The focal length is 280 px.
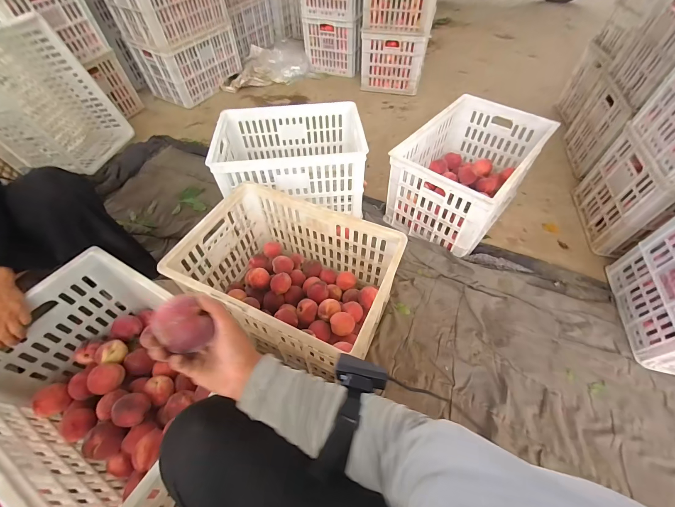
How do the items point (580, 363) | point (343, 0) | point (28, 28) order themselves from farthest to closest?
point (343, 0) → point (28, 28) → point (580, 363)

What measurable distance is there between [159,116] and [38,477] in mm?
1720

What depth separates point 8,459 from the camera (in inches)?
17.53

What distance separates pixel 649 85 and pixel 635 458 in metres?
1.11

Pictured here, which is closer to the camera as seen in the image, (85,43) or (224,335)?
(224,335)

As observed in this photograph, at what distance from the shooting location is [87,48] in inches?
53.65

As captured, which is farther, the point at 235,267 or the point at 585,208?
the point at 585,208

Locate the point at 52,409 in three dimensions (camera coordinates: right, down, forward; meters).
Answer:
(-0.653, 0.356, 0.652)

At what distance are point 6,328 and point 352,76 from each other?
1911 mm

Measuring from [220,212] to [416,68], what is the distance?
140.2cm

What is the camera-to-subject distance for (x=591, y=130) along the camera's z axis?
3.875 ft

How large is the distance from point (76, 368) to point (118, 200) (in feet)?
2.52

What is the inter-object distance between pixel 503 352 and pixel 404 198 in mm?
564

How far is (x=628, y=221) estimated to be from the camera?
2.901 feet

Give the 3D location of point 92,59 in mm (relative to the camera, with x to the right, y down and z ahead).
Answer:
(-1203, -952, 1396)

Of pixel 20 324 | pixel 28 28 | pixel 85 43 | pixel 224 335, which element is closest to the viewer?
pixel 224 335

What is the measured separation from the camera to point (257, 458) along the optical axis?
0.33 meters

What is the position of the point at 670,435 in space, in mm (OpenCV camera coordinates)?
(804, 438, 686)

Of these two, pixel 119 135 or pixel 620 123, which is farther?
pixel 119 135

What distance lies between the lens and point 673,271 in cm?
73.8

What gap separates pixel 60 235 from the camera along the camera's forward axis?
2.104 feet

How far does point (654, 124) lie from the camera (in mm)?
839

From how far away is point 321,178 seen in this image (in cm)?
96.1
